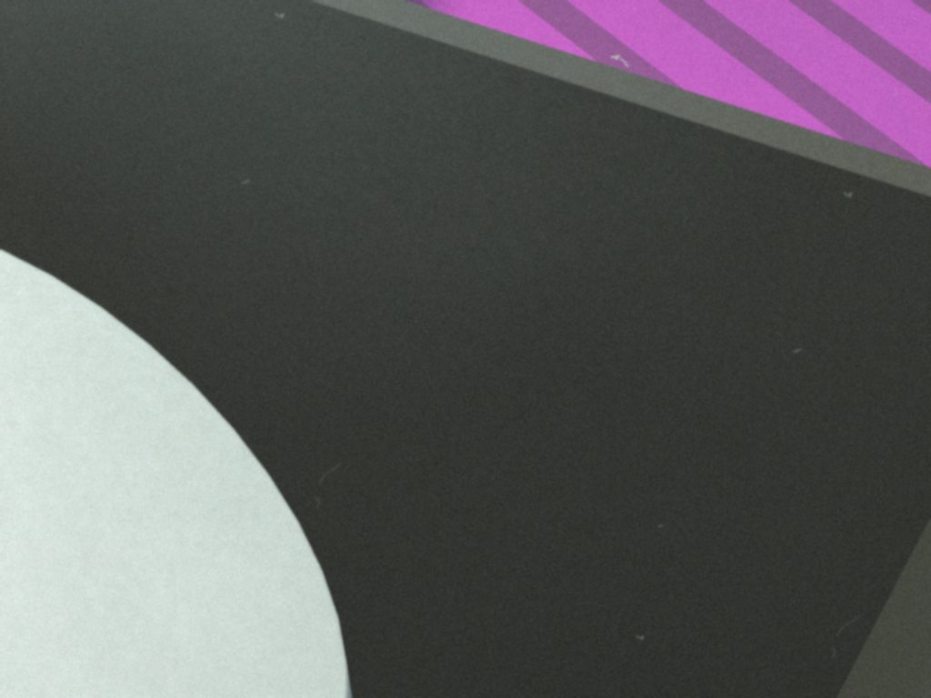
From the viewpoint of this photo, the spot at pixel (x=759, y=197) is 39 centimeters away.
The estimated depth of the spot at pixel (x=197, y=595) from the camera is 32 centimeters.
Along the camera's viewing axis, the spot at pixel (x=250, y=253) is 40 centimeters out.
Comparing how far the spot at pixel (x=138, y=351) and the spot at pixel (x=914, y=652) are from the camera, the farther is the spot at pixel (x=914, y=652).
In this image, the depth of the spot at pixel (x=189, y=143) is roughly 39 centimeters.
